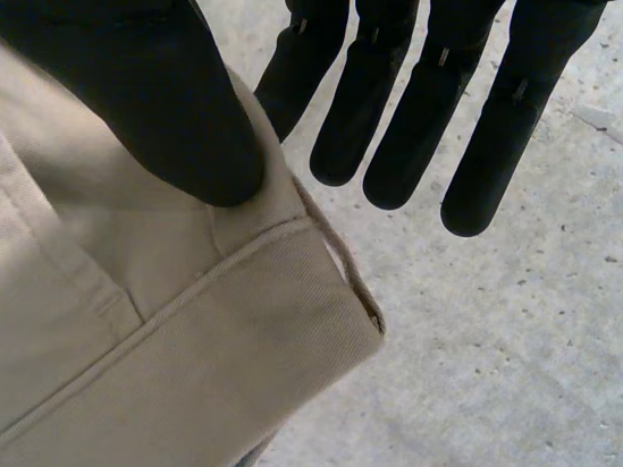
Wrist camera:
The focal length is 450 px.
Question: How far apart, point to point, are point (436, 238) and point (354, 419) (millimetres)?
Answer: 219 mm

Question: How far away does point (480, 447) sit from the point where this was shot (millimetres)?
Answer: 469 mm

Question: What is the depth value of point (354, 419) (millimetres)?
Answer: 494 mm

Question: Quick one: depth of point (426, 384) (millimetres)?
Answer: 483 mm

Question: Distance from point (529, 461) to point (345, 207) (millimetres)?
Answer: 332 mm

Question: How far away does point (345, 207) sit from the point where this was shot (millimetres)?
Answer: 514 mm

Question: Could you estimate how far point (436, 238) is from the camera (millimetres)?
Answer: 487 mm

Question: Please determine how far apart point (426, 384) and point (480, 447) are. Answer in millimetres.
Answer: 84 mm

